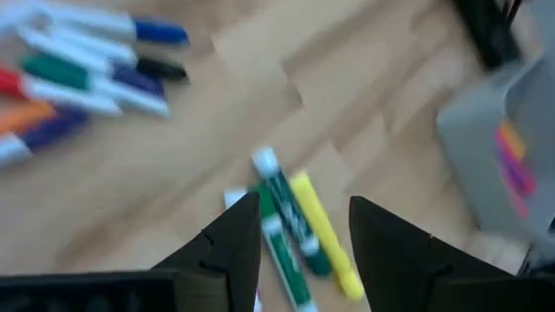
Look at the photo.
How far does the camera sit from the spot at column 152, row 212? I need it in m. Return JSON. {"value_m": 0.225}
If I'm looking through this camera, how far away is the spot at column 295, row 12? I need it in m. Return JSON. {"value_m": 0.297}
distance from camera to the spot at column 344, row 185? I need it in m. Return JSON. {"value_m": 0.305}
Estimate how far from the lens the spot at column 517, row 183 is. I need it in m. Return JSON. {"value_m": 0.413}
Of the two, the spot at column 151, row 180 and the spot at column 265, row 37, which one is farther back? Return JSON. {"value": "spot at column 265, row 37"}
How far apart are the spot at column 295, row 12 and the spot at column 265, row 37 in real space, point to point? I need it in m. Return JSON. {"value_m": 0.045}
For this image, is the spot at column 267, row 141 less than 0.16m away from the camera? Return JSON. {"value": false}
